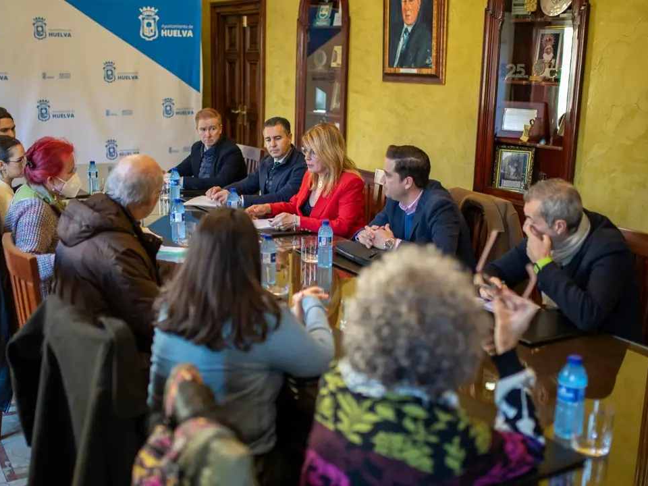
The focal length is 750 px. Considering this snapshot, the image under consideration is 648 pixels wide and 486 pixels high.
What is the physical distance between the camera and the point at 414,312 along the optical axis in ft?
4.23

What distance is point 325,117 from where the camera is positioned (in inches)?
239

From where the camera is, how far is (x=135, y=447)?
5.56 feet

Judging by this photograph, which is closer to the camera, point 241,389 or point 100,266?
point 241,389

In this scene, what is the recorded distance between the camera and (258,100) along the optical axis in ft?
22.7

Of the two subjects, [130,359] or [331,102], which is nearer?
[130,359]

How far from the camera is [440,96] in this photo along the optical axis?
487 cm

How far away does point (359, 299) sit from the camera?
1.35 meters

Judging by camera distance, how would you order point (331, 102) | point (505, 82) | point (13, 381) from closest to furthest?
point (13, 381)
point (505, 82)
point (331, 102)

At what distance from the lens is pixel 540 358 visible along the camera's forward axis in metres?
2.05

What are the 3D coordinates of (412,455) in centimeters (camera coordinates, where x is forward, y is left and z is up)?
(128, -15, -36)

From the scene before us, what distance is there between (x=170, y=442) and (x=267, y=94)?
19.2 feet

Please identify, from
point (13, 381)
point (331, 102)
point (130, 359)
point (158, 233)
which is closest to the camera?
point (130, 359)

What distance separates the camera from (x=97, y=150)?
6.74 metres

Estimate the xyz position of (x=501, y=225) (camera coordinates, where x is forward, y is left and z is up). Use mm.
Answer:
(3354, -783, 76)

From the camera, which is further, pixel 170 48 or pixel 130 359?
pixel 170 48

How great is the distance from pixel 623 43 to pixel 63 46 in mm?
4666

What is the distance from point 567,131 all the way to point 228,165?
2.24 metres

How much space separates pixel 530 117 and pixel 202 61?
14.0 feet

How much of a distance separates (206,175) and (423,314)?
4.14m

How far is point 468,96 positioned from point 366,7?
1.29 metres

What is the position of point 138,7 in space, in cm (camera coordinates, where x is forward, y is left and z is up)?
(670, 166, 211)

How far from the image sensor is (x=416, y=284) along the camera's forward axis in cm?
131
